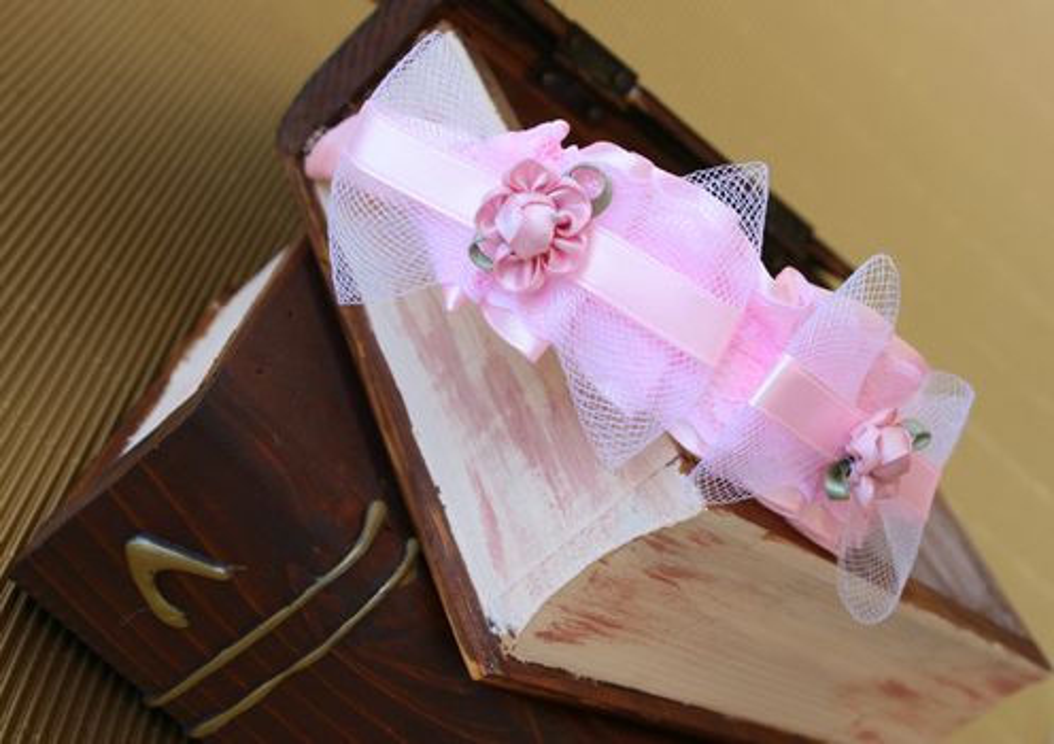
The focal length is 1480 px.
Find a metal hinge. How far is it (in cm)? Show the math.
Location: (585, 75)
Opposite edges: (551, 54), (623, 100)
Size in pixels = √((623 - 551)² + (100 - 54)²) = 85 px
Physical size ≈ 2.9 cm
Depth = focal length × physical size / size in pixels = 1480 × 2.9 / 85 = 50.5 cm
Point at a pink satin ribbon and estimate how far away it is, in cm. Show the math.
Location: (604, 249)
Opposite edges: (328, 139), (727, 343)
Size in pixels = √((727 - 328)² + (343 - 139)²) = 448 px
Physical size ≈ 10.3 cm
Depth = focal length × physical size / size in pixels = 1480 × 10.3 / 448 = 34.0 cm
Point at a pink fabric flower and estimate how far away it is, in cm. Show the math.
Location: (534, 226)
Opposite edges: (508, 290), (555, 173)
Size in pixels = √((555 - 508)² + (290 - 173)²) = 126 px
Physical size ≈ 2.9 cm
Depth = focal length × physical size / size in pixels = 1480 × 2.9 / 126 = 34.1 cm
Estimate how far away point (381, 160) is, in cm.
36.4
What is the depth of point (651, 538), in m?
0.35
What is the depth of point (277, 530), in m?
0.41
